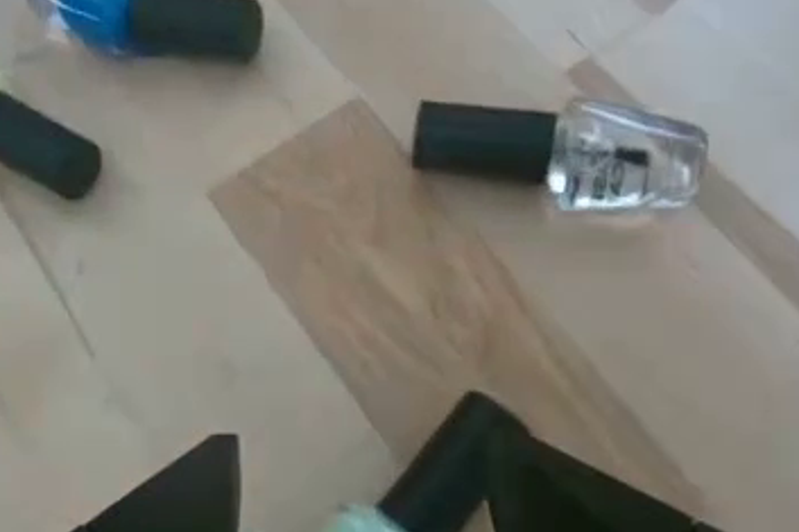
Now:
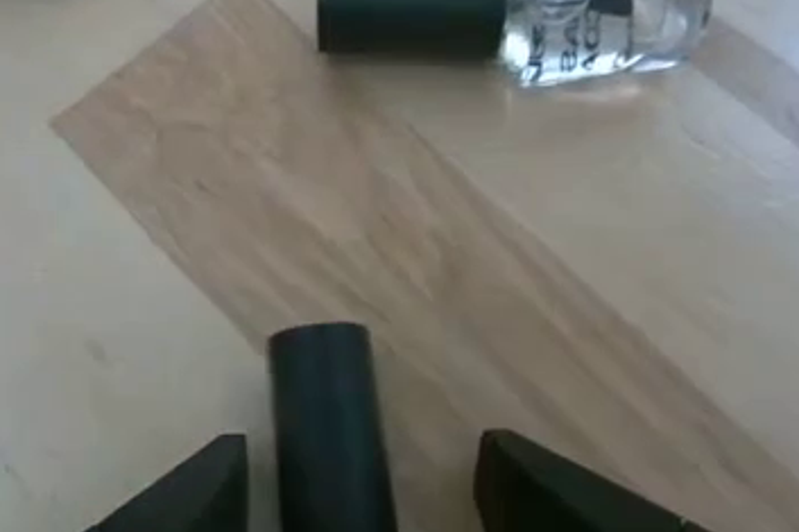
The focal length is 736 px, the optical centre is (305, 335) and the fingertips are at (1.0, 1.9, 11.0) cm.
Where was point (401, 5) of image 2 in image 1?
[477, 143]
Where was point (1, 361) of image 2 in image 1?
[154, 363]
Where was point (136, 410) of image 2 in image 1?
[248, 411]
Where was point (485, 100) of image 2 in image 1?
[532, 215]
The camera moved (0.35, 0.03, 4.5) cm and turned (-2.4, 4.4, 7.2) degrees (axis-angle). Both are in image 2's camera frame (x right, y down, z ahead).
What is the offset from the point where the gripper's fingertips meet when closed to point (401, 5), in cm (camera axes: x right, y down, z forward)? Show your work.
Same point in image 1: (477, 143)
Lens distortion: small
Without the rotation = (477, 143) rotated by (2.4, -4.4, -7.2) degrees = (393, 96)
Parallax in y = 96 − 5 = 91 px
Pixels from centre = 96 − 335 = -239 px
Depth = (focal length × move down − pixels from centre × move ahead) ÷ parallax = (736 × 0.03 − (-239) × 4.5) ÷ 91 = (22.08 − (-1075.5)) ÷ 91 = 1097.58 ÷ 91 = 12.1 cm
Right of the camera = (x − centre x) × depth ÷ focal length = (401 − 305) × 12.1 ÷ 736 = 1.6 cm
Down from the camera = (y − centre y) × depth ÷ focal length = (5 − 335) × 12.1 ÷ 736 = -5.4 cm
From the fingertips = (right, down, depth) − fingertips = (1.6, -5.4, 12.1) − (1.0, 1.9, 11.0) = (0.6, -7.3, 1.1) cm
Would closing now pinch that exact spot? no
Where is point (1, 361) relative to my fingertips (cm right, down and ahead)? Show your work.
Same point in image 1: (154, 363)
Lens distortion: small
Without the rotation = (154, 363) rotated by (2.4, -4.4, -7.2) degrees = (97, 355)
Parallax in x = 97 − 1 = 96 px
Pixels from centre = 97 − 305 = -208 px
Depth = (focal length × move right − pixels from centre × move ahead) ÷ parallax = (736 × 0.35 − (-208) × 4.5) ÷ 96 = (257.6 − (-936)) ÷ 96 = 1193.6 ÷ 96 = 12.4 cm
Right of the camera = (x − centre x) × depth ÷ focal length = (1 − 305) × 12.4 ÷ 736 = -5.1 cm
Down from the camera = (y − centre y) × depth ÷ focal length = (361 − 335) × 12.4 ÷ 736 = 0.4 cm
From the fingertips = (right, down, depth) − fingertips = (-5.1, 0.4, 12.4) − (1.0, 1.9, 11.0) = (-6.1, -1.5, 1.4) cm
Would closing now pinch that exact spot? no
